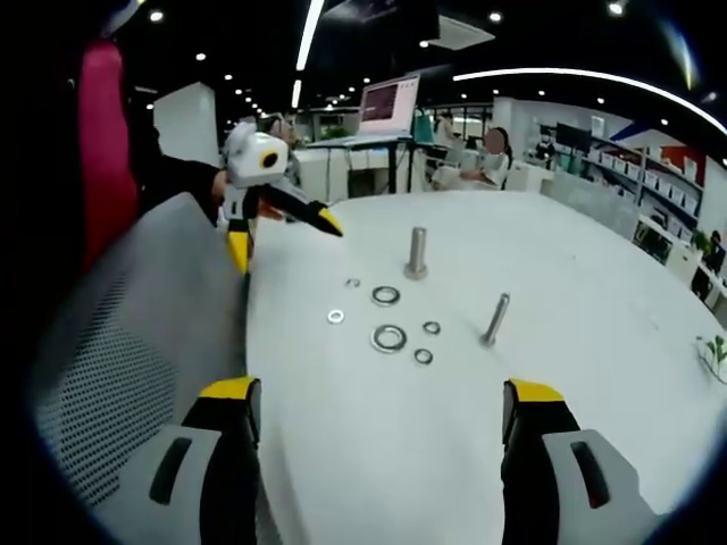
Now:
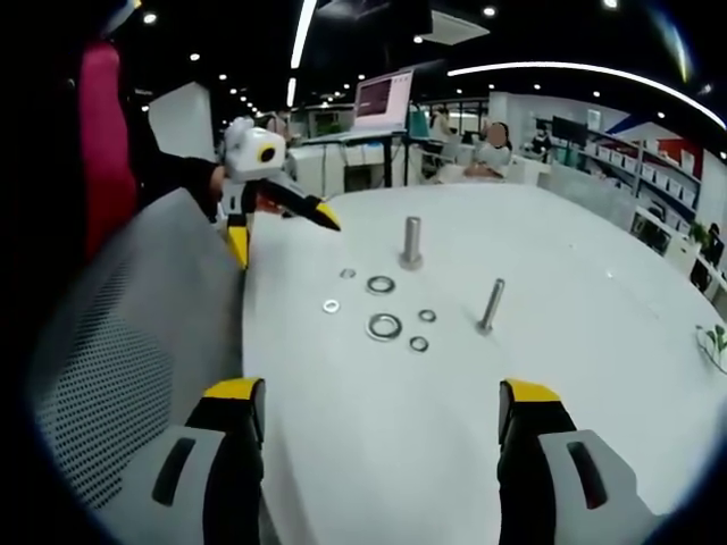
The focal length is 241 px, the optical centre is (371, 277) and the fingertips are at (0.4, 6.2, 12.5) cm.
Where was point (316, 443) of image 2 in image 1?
[316, 452]
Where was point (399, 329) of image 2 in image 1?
[403, 341]
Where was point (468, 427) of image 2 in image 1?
[470, 438]
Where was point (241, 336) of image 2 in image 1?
[245, 343]
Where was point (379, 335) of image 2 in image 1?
[384, 347]
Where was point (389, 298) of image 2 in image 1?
[393, 309]
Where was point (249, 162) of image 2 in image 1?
[251, 168]
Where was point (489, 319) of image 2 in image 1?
[492, 332]
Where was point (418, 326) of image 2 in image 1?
[423, 338]
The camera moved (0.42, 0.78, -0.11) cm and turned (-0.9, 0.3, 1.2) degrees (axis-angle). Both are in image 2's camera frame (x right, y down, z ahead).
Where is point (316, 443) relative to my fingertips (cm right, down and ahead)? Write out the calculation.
Match in image 1: (316, 452)
Lens distortion: too large to triangulate
Estimated depth ≈ 14.5 cm
Right of the camera ≈ -4.1 cm
Down from the camera ≈ 12.3 cm
Offset = (right, down, depth) - fingertips = (-4.1, 12.3, 14.5) - (0.4, 6.2, 12.5) = (-4.5, 6.1, 2.0) cm
If I closed now, would that point be between the fingertips? no
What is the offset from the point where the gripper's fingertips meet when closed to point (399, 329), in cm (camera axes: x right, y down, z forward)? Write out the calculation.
Match in image 1: (403, 341)
Lens distortion: small
With the camera's turn undone = (403, 341) rotated by (0.9, -0.3, -1.2) degrees = (403, 336)
Shift in y = 336 - 329 = 7 px, too small to triangulate
Estimated depth ≈ 24.0 cm
Right of the camera = (x - centre x) * depth / focal length = (399 - 371) * 24.0 / 241 = 2.8 cm
Down from the camera = (y - centre y) * depth / focal length = (329 - 277) * 24.0 / 241 = 5.2 cm
Offset = (right, down, depth) - fingertips = (2.8, 5.2, 24.0) - (0.4, 6.2, 12.5) = (2.4, -1.0, 11.5) cm
If I closed now, would that point be between the fingertips? no
